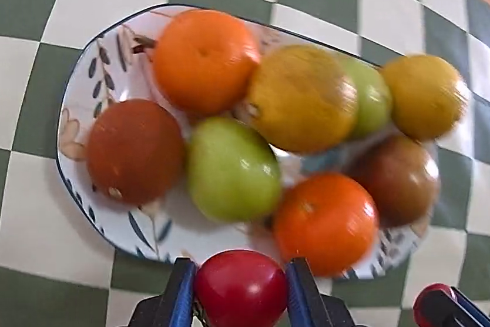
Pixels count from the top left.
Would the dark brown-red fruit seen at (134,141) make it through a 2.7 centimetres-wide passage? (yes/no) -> no
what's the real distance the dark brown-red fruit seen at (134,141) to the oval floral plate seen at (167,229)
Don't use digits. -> seven centimetres
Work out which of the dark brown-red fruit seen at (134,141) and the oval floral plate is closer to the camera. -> the dark brown-red fruit
